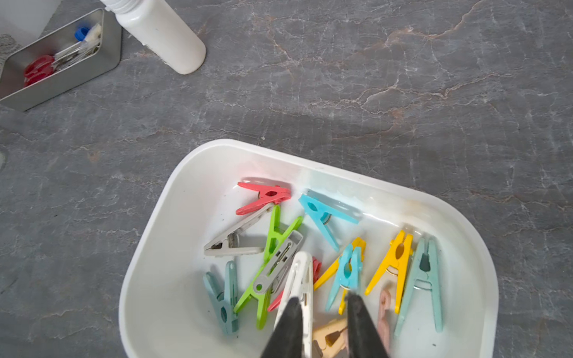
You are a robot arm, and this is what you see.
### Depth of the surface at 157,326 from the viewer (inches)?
It's about 8.8in away.

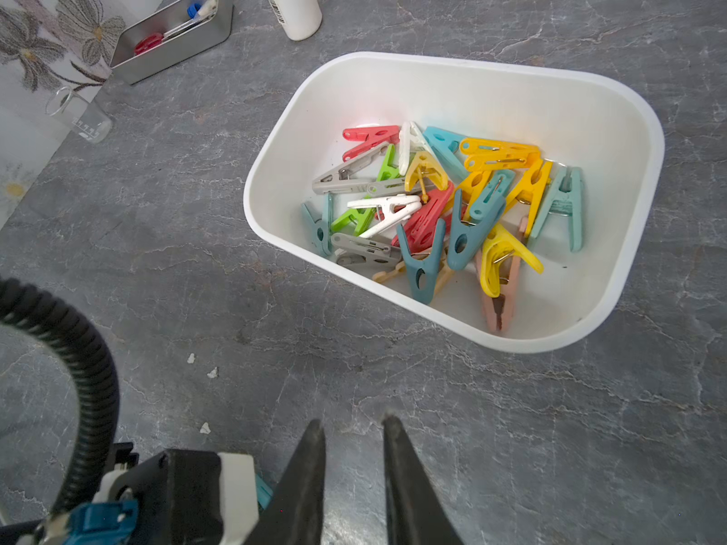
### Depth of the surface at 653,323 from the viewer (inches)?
It's about 7.7in away.

